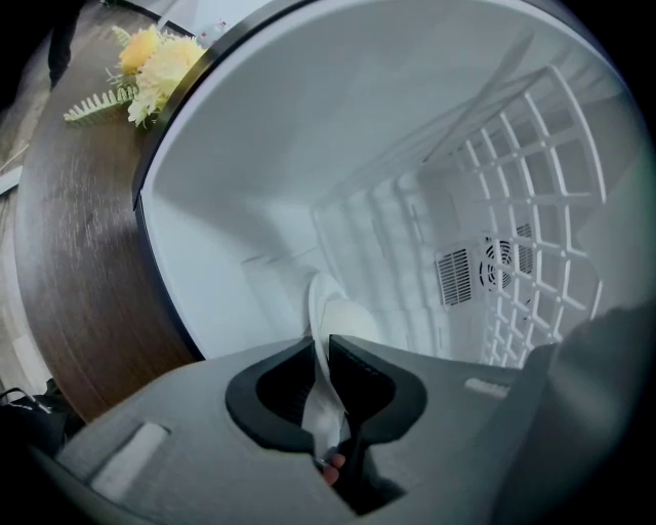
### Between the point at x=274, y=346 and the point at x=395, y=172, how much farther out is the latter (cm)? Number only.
8.6

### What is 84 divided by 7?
84 divided by 7 is 12.

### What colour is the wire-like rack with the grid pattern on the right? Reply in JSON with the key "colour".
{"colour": "white"}

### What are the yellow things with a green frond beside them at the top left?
Flowers

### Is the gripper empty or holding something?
Holding something

